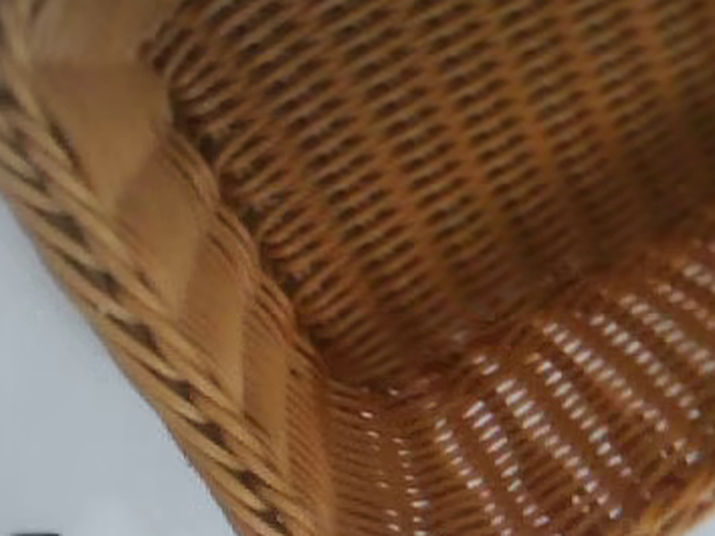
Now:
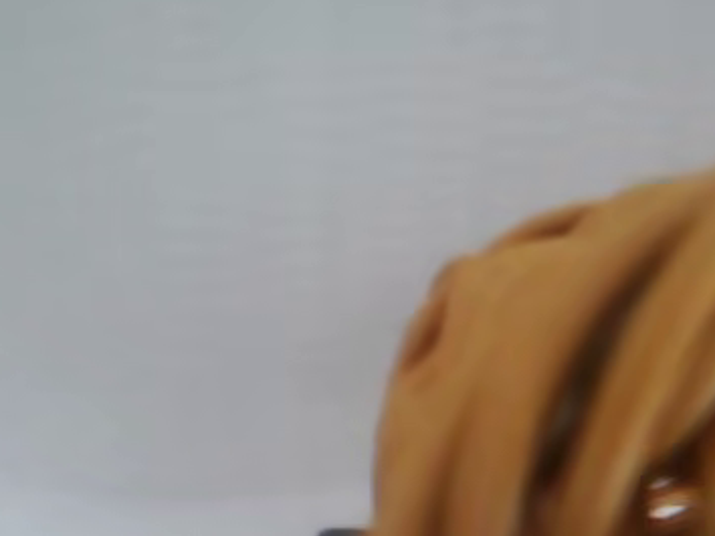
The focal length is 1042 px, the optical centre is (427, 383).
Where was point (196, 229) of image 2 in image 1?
out of view
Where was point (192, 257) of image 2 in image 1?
out of view
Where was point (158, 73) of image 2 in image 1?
out of view
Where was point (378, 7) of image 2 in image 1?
out of view
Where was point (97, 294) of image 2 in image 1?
out of view
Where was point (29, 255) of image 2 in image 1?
out of view
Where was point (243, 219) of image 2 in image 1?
out of view
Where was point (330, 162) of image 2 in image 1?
out of view
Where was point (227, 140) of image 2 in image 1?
out of view
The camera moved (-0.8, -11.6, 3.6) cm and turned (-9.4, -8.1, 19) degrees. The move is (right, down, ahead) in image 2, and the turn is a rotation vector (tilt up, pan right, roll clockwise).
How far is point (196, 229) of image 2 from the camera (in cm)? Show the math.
Match in image 1: out of view, so can't triangulate
Estimated depth ≈ 21.0 cm
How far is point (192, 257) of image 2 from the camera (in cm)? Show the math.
Match in image 1: out of view, so can't triangulate
Estimated depth ≈ 21.2 cm
